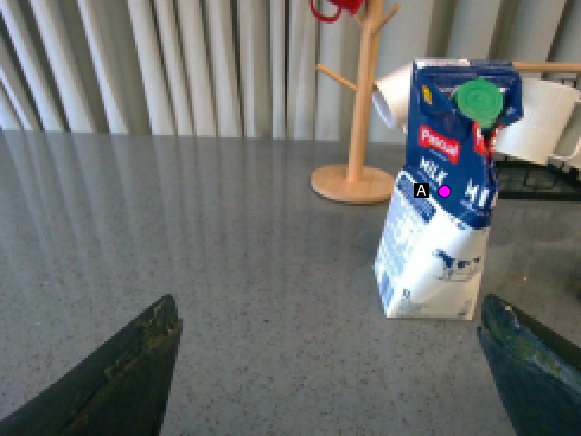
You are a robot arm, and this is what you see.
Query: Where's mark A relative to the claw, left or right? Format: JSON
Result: {"value": "right"}
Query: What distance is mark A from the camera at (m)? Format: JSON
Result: {"value_m": 0.252}
